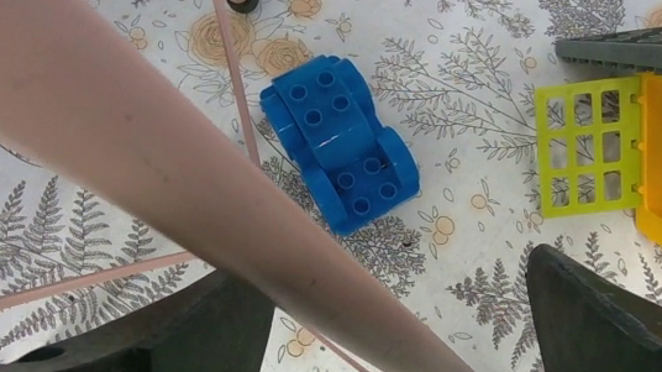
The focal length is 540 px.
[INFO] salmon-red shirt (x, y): not in this picture
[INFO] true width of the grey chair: no grey chair in this image
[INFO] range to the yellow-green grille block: 11 inches
